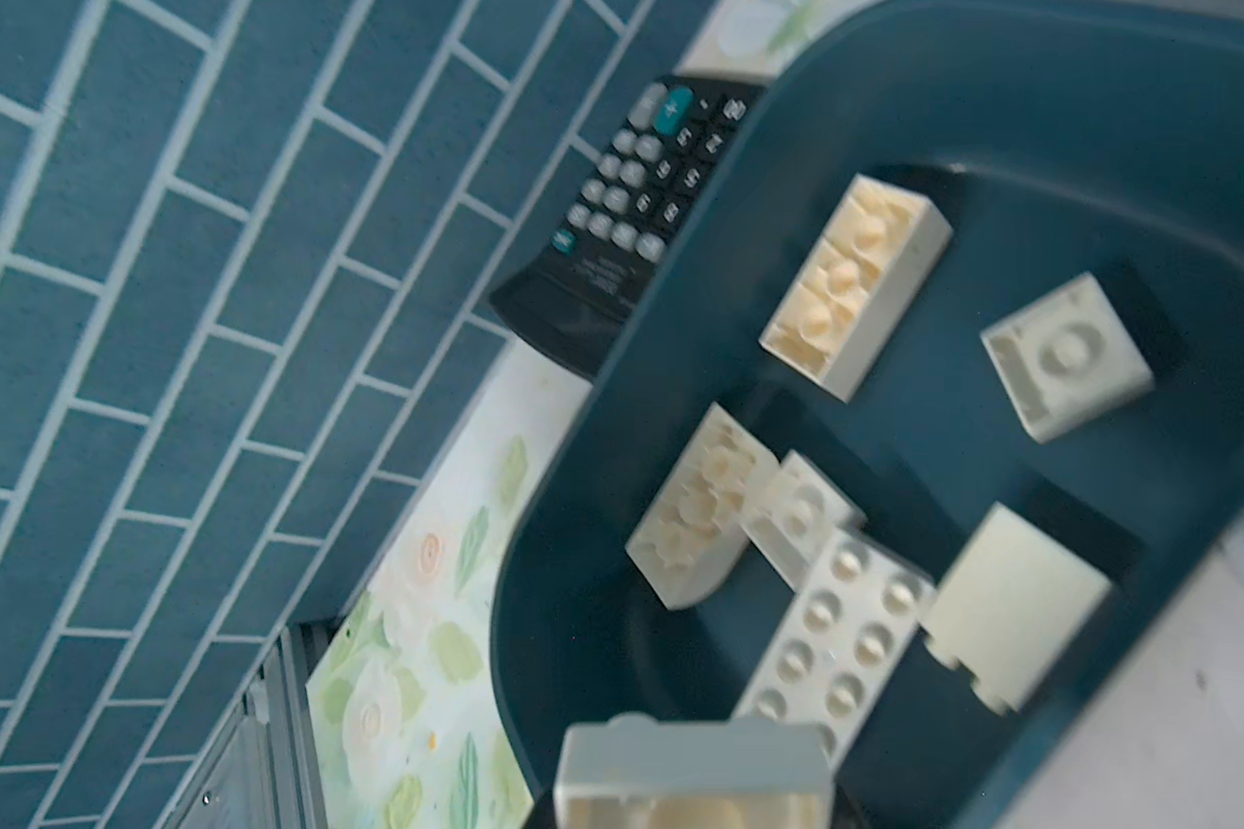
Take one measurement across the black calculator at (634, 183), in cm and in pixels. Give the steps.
True size ≈ 14.3 cm
Edge pixels: (535, 347), (699, 77)
Size in pixels = √((699 - 535)² + (347 - 77)²) = 316 px
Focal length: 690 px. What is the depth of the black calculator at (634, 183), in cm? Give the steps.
Depth = focal length × true size / size in pixels = 690 × 14.3 / 316 = 31.2 cm
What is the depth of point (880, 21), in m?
0.192
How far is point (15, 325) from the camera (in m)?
0.325
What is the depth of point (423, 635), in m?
0.385
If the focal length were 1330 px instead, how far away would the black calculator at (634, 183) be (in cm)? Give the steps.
Depth = focal length × true size / size in pixels = 1330 × 14.3 / 316 = 60.2 cm
